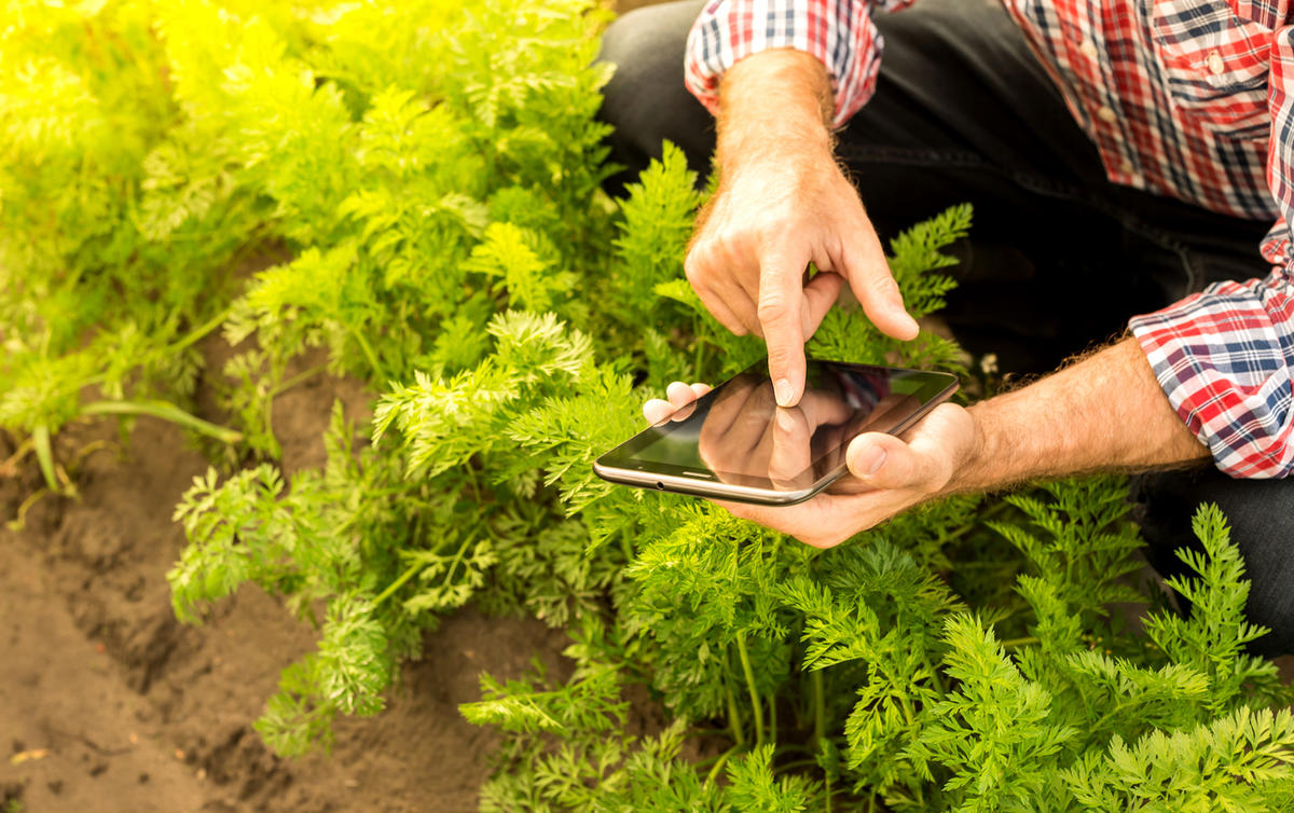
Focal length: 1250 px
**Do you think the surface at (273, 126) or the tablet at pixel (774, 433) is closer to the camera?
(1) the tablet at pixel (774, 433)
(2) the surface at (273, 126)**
(1)

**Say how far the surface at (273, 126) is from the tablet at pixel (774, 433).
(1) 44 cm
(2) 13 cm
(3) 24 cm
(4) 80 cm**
(1)

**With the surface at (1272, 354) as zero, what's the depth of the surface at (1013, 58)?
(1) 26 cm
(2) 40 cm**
(1)

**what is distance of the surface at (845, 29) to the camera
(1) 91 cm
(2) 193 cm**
(1)

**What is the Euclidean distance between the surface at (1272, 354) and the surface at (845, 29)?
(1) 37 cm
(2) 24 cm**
(1)

